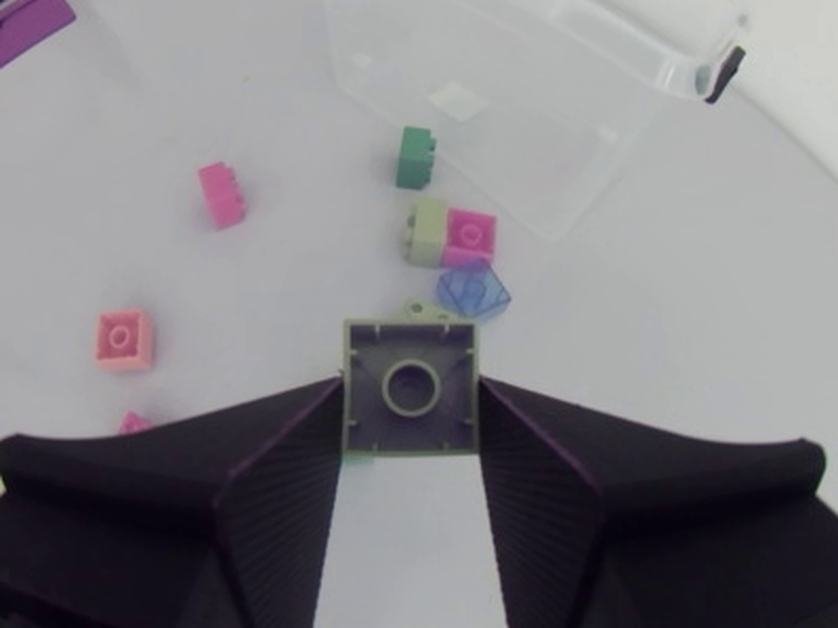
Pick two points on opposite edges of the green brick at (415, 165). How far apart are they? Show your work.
Actual size ≈ 4.4 cm
Edges: (411, 190), (421, 128)
Apparent size = sqrt((421 - 411)^2 + (190 - 128)^2) = 63 px
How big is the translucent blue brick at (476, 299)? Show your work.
Actual size ≈ 3.6 cm
Edges: (452, 270), (491, 316)
Apparent size = sqrt((491 - 452)^2 + (316 - 270)^2) = 60 px
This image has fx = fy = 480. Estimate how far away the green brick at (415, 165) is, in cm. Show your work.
Depth = focal length * actual size / apparent size = 480 * 4.4 / 63 = 33.5 cm
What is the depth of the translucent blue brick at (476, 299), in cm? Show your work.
Depth = focal length * actual size / apparent size = 480 * 3.6 / 60 = 28.8 cm
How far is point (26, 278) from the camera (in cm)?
26.6
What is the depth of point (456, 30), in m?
0.24
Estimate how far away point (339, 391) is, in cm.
9.4
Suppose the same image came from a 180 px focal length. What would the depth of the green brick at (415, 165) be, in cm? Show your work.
Depth = focal length * actual size / apparent size = 180 * 4.4 / 63 = 12.6 cm
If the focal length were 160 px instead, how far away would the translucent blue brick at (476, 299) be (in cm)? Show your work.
Depth = focal length * actual size / apparent size = 160 * 3.6 / 60 = 9.6 cm
